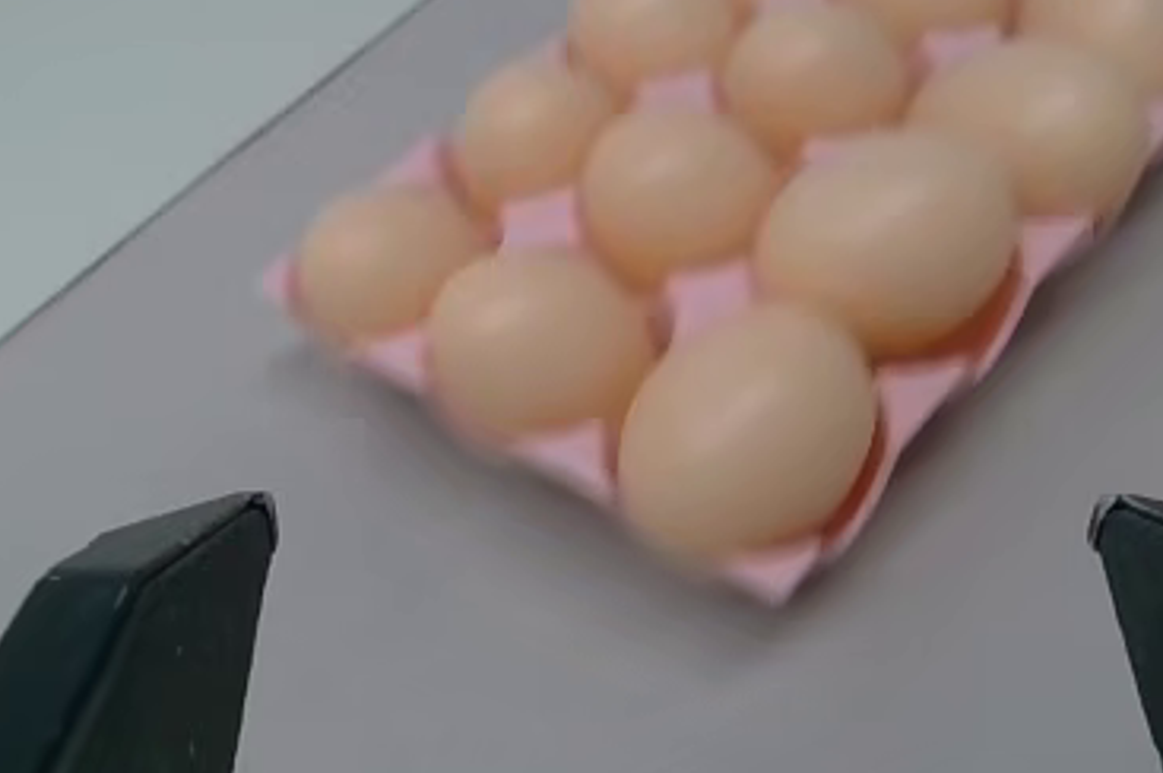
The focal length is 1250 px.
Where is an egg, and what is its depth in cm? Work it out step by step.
Position in the image: (746, 438)
Edge pixels: (688, 555), (810, 311)
Size in the image = √((810 - 688)² + (555 - 311)²) = 273 px
Physical size ≈ 4.7 cm
Depth = focal length × physical size / size in the image = 1250 × 4.7 / 273 = 21.5 cm
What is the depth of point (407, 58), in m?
0.362
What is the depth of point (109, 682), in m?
0.069
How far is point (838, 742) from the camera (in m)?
0.200
